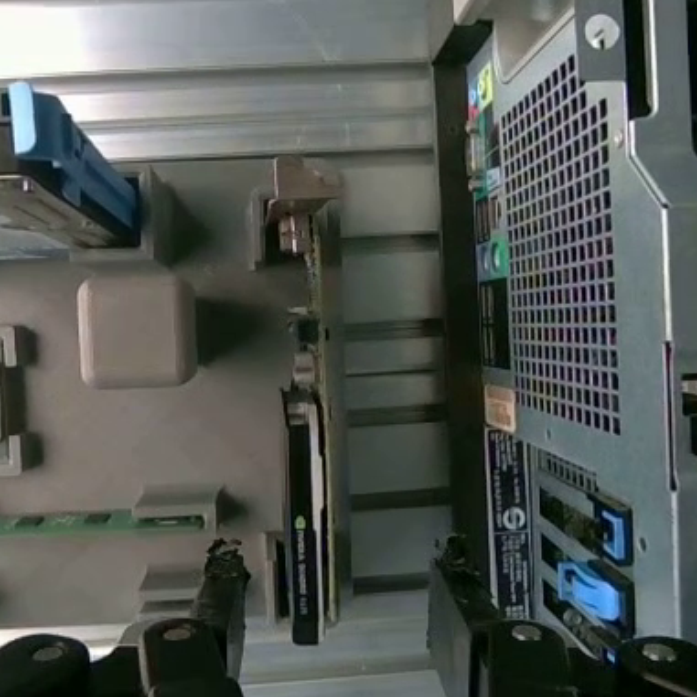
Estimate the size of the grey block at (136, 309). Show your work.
True span ≈ 3.1 cm
Endpoints: (134, 267), (140, 386)
Span in pixels = √((140 − 134)² + (386 − 267)²) = 119 px
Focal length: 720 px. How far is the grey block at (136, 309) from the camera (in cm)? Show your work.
Depth = focal length × true span ÷ span in pixels = 720 × 3.1 ÷ 119 = 18.8 cm
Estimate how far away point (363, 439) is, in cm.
33.5
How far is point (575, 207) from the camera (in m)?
0.214
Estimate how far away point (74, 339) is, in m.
0.321
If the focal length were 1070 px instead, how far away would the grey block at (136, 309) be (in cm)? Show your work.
Depth = focal length × true span ÷ span in pixels = 1070 × 3.1 ÷ 119 = 27.9 cm
